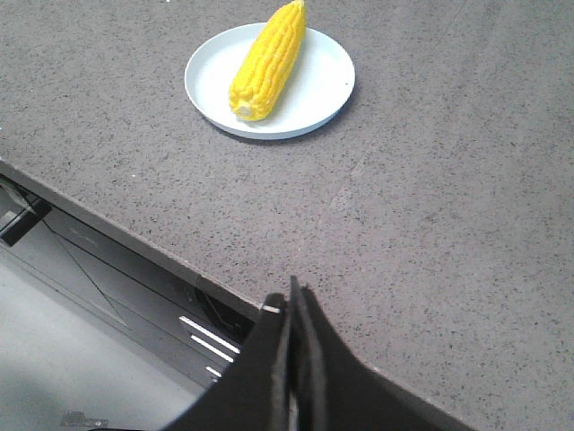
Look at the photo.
How far into the scene is the spot at (148, 127), counting from the camera?
A) 18.1 inches
B) 34.1 inches
A
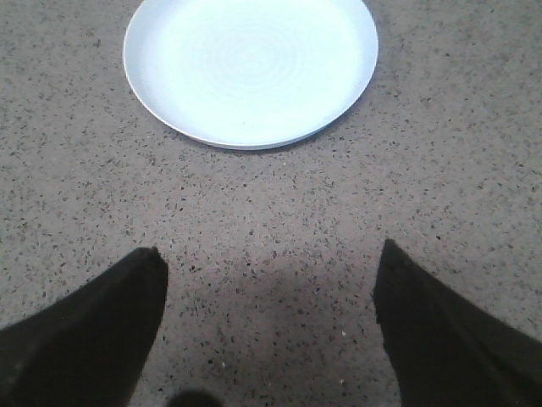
How far into the scene is the spot at (464, 322), counting from the camera?
A) 3.1 inches
B) 1.6 inches
A
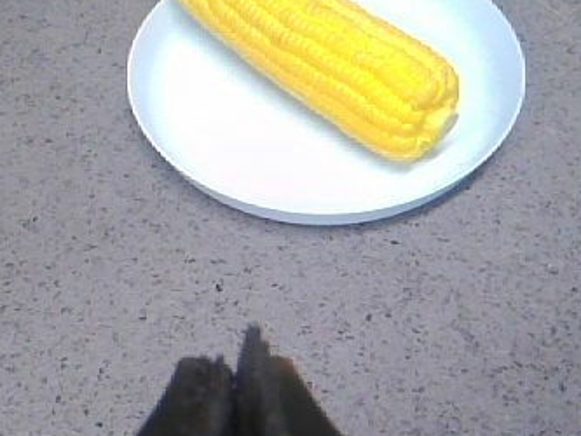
How far into the scene is the spot at (173, 292), counting from the camera?
A) 27.9 inches
B) 13.7 inches
B
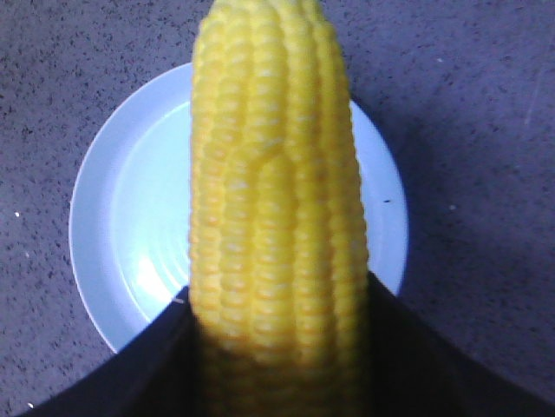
How far into the scene is the spot at (116, 348), counting from the camera?
A) 15.4 inches
B) 9.0 inches
B
